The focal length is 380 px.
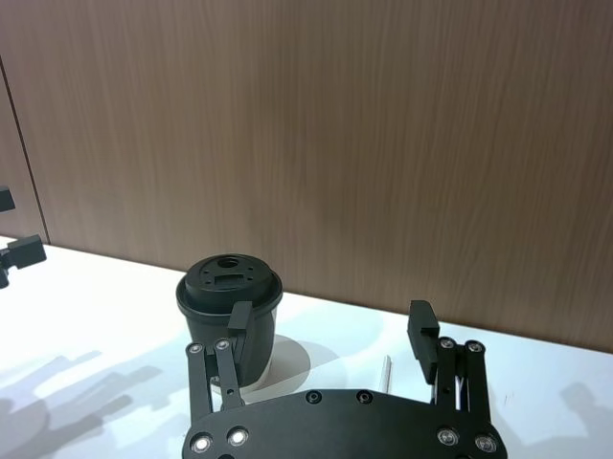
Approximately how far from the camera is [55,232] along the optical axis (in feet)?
2.006

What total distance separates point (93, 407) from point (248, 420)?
0.922 ft

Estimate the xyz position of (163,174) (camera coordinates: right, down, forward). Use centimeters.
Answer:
(-19.0, -7.3, 49.3)

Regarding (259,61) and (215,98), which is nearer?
(259,61)

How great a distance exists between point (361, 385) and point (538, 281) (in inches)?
8.35

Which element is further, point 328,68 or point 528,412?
point 328,68

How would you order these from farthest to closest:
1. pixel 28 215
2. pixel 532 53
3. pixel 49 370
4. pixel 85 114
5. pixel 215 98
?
pixel 28 215 → pixel 85 114 → pixel 215 98 → pixel 49 370 → pixel 532 53

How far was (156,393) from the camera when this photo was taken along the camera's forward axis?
0.332 meters

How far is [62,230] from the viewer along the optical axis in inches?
23.78

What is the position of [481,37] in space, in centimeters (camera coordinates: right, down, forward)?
(15.0, -16.7, 32.3)

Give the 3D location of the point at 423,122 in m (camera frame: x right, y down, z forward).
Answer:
(0.112, -0.104, 0.365)

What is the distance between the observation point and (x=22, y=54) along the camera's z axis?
0.497 m

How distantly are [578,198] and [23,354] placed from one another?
22.10 inches

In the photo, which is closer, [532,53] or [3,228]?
[532,53]

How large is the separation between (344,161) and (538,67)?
0.192m

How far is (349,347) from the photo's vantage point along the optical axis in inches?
15.41

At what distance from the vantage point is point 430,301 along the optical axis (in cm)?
43.3

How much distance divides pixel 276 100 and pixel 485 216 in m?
0.249

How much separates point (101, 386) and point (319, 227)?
0.888ft

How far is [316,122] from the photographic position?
15.78 inches

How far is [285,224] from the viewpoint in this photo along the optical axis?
0.460 metres

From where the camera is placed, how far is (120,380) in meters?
0.346

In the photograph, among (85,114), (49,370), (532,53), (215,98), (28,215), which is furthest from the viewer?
(28,215)
